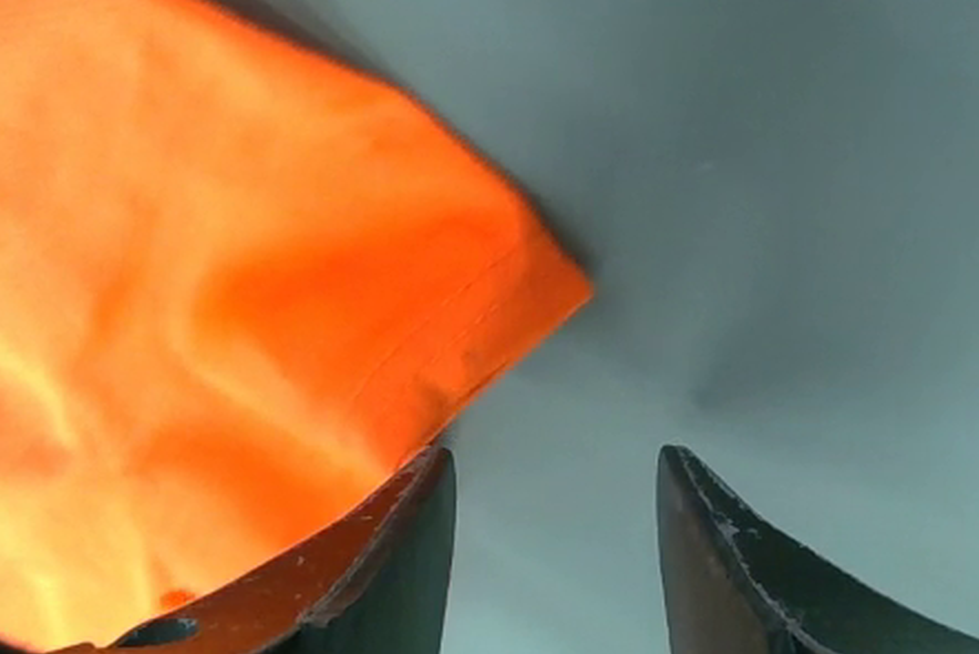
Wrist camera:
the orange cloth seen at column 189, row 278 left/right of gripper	left
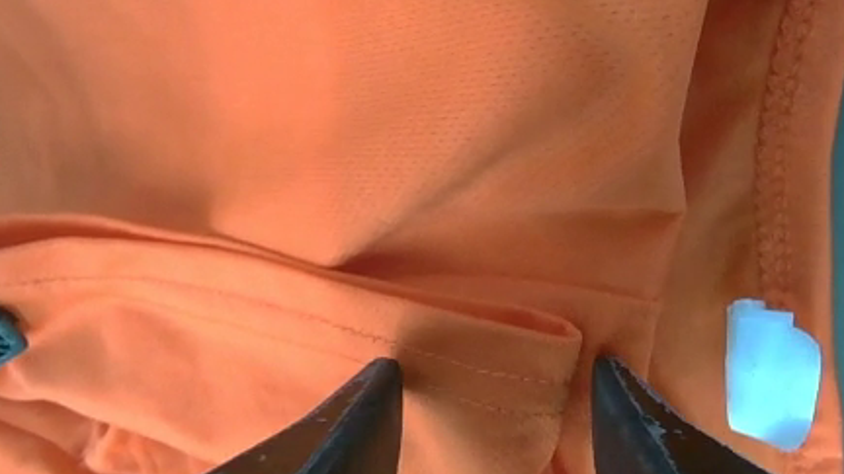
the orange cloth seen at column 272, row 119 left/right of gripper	left
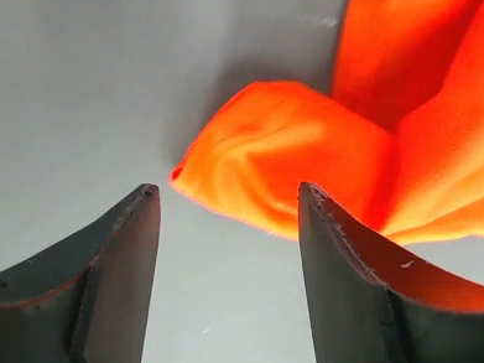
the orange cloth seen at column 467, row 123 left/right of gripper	right
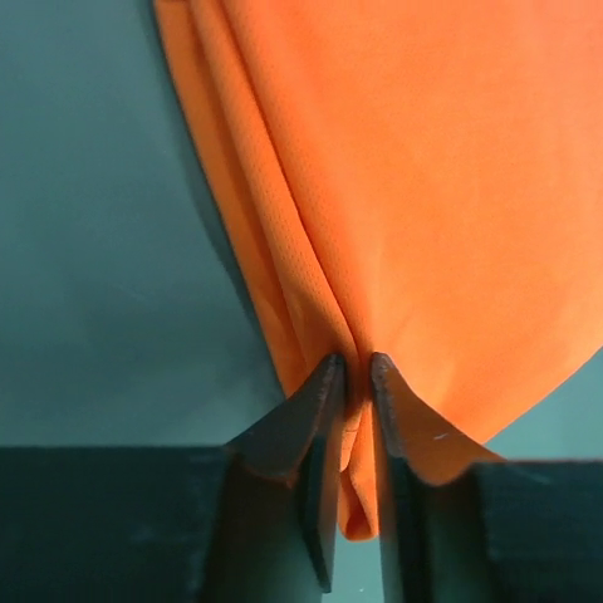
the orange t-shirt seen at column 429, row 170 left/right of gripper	right
